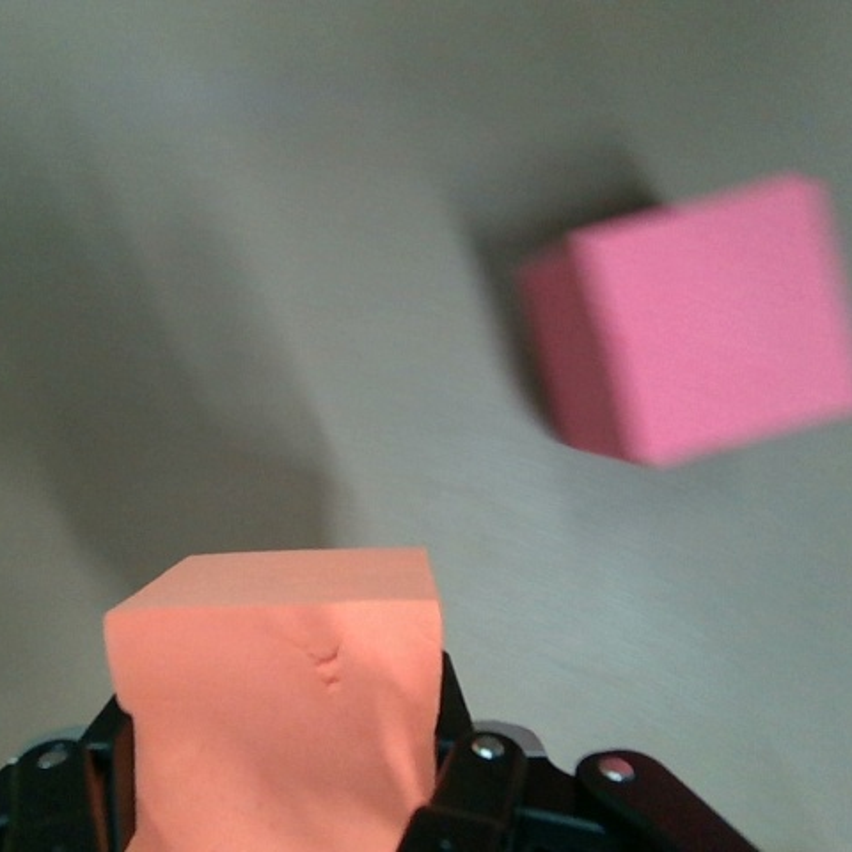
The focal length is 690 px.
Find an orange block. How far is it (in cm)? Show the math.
Position in the image: (277, 675)
Edges: (119, 700), (437, 700)
Apparent size = 437 - 119 = 318 px
Physical size ≈ 5.9 cm
Distance = focal length × physical size / apparent size = 690 × 5.9 / 318 = 12.8 cm
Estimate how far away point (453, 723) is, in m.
0.124
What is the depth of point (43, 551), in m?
0.233
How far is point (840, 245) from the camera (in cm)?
23.2
